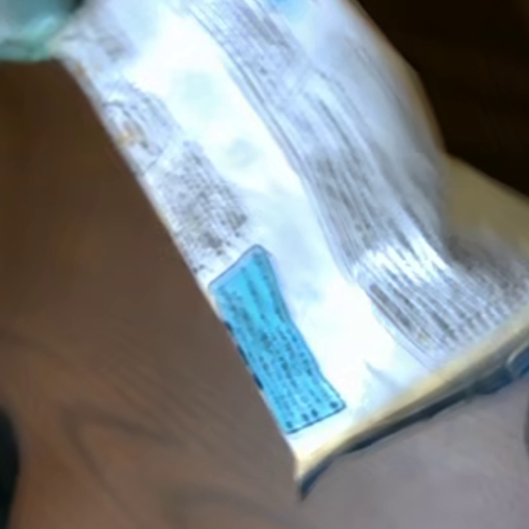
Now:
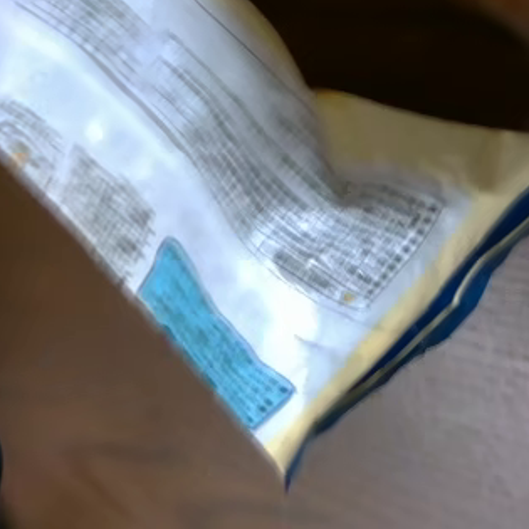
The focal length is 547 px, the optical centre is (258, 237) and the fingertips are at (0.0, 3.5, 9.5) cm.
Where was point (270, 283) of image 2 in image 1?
[356, 310]
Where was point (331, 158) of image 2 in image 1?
[448, 217]
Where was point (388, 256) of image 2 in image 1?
[469, 310]
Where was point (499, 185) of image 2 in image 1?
out of view
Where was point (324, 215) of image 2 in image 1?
[427, 263]
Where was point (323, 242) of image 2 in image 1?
[416, 286]
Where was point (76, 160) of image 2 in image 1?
[186, 153]
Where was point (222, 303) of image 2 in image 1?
[298, 315]
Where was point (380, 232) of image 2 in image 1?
[469, 288]
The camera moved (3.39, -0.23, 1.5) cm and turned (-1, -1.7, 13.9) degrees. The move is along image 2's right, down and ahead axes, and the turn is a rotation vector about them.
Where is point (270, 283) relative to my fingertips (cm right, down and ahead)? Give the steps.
Same point in image 1: (356, 310)
Lens distortion: small
Corrected for the turn = (356, 310) rotated by (1, 1.7, -13.9) degrees = (386, 273)
Parallax in x = 386 - 270 = 116 px
Pixels from centre = 386 - 258 = 128 px
Depth = (focal length * move right - pixels from centre * move ahead) / parallax = (547 * 3.39 - 128 * 1.5) / 116 = (1854.33 - 192) / 116 = 1662.33 / 116 = 14.3 cm
Right of the camera = (x - centre x) * depth / focal length = (270 - 258) * 14.3 / 547 = 0.3 cm
Down from the camera = (y - centre y) * depth / focal length = (283 - 237) * 14.3 / 547 = 1.2 cm
From the fingertips = (right, down, depth) - fingertips = (0.3, 1.2, 14.3) - (0.0, 3.5, 9.5) = (0.3, -2.3, 4.8) cm
Between the fingers? no
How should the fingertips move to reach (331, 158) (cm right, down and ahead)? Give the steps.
Same point in image 1: (448, 217)
Lens distortion: small
Corrected for the turn = (448, 217) rotated by (1, 1.7, -13.9) degrees = (455, 160)
Parallax in x = 455 - 331 = 124 px
Pixels from centre = 455 - 258 = 197 px
Depth = (focal length * move right - pixels from centre * move ahead) / parallax = (547 * 3.39 - 197 * 1.5) / 124 = (1854.33 - 295.5) / 124 = 1558.83 / 124 = 12.6 cm
Right of the camera = (x - centre x) * depth / focal length = (331 - 258) * 12.6 / 547 = 1.7 cm
Down from the camera = (y - centre y) * depth / focal length = (158 - 237) * 12.6 / 547 = -1.8 cm
From the fingertips = (right, down, depth) - fingertips = (1.7, -1.8, 12.6) - (0.0, 3.5, 9.5) = (1.7, -5.3, 3.1) cm
Between the fingers? no
